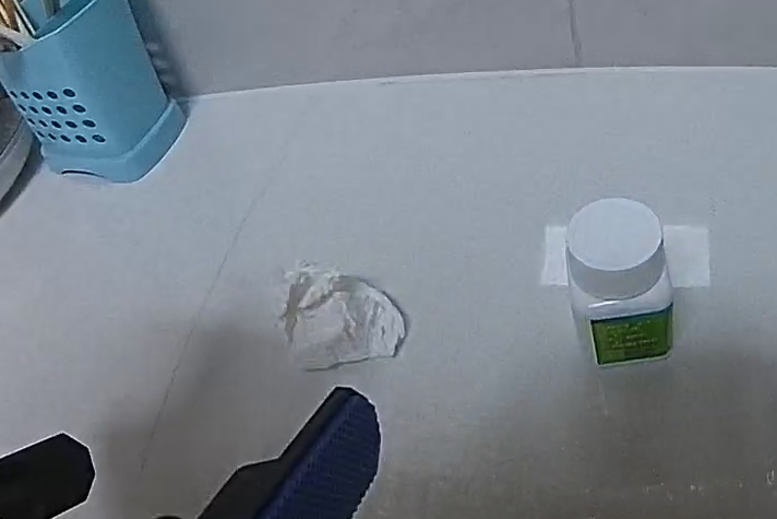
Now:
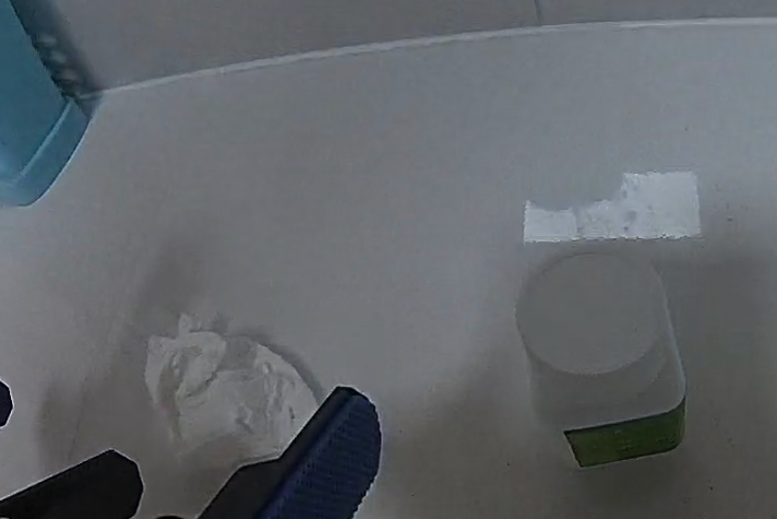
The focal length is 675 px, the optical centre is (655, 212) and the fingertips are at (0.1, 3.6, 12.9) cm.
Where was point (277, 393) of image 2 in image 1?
[373, 313]
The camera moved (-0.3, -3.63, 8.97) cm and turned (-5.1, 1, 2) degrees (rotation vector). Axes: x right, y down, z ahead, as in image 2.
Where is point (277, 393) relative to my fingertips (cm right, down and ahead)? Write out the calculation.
Same point in image 1: (373, 313)
Lens distortion: too large to triangulate
Depth by eye ≈ 20.2 cm
Right of the camera ≈ -13.1 cm
Down from the camera ≈ 6.3 cm
Offset = (right, down, depth) - fingertips = (-13.1, 6.3, 20.2) - (0.1, 3.6, 12.9) = (-13.2, 2.7, 7.3) cm
Between the fingers? no
